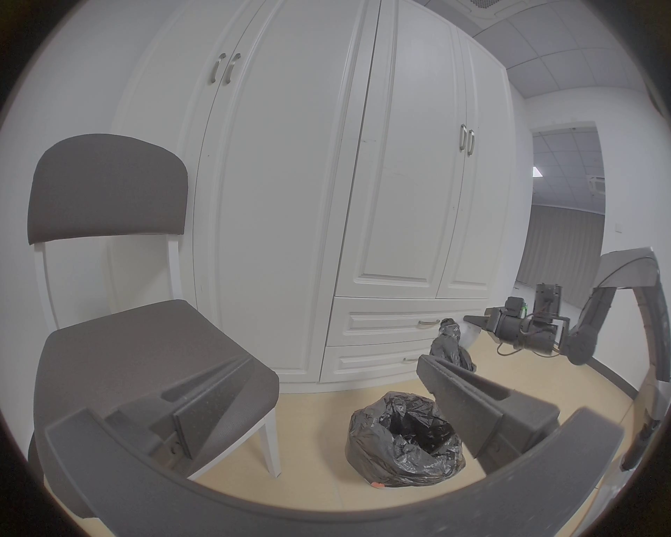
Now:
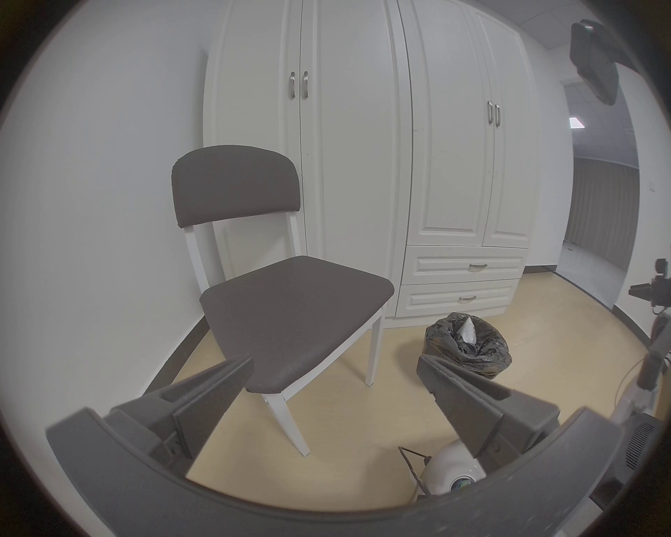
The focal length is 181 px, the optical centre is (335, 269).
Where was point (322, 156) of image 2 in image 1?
[226, 160]
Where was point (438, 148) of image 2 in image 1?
[391, 169]
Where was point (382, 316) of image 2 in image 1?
[267, 422]
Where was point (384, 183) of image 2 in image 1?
[308, 207]
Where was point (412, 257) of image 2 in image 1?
[343, 312]
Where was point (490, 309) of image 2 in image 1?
hidden
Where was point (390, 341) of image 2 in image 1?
[312, 412]
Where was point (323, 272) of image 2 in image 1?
[180, 340]
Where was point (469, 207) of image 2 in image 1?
[423, 251]
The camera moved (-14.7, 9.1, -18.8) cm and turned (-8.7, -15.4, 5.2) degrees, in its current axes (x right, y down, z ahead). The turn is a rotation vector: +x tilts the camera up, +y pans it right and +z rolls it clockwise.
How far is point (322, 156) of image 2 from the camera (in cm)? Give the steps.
Match in image 1: (226, 160)
Lens distortion: too large to triangulate
Depth ≈ 56.9 cm
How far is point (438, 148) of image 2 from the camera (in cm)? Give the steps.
Match in image 1: (391, 169)
Lens distortion: too large to triangulate
Depth ≈ 54.4 cm
